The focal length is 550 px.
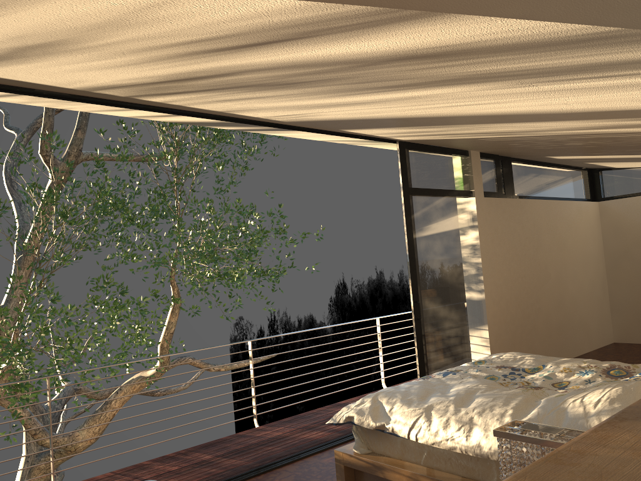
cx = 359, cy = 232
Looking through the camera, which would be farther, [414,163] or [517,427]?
[414,163]

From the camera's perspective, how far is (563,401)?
8.56 feet

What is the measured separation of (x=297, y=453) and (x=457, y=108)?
2.72 meters

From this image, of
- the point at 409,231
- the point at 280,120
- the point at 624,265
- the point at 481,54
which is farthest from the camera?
the point at 624,265

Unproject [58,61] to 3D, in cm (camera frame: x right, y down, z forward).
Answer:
(-132, -75, 243)

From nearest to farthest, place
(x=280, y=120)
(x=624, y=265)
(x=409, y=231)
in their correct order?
(x=280, y=120), (x=409, y=231), (x=624, y=265)

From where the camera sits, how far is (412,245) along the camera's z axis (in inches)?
200

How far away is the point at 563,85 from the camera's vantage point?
2647 mm

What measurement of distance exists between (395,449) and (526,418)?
2.74 feet

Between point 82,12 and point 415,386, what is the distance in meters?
2.63

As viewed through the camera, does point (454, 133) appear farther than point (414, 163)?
No

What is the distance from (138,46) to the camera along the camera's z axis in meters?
2.15

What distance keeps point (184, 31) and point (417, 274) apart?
139 inches

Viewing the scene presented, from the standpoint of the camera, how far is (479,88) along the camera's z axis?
2766 mm

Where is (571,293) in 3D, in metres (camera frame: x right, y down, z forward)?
(2.69, 0.78, 7.01)

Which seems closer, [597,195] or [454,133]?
[454,133]

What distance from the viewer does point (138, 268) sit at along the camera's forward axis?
7290mm

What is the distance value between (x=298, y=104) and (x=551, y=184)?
475 cm

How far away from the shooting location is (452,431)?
2.79 meters

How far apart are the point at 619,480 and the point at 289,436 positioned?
399 cm

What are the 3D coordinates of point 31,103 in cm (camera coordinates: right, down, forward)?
(-217, -85, 367)

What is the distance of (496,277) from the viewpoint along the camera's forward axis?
5.91 m

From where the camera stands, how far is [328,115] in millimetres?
3740
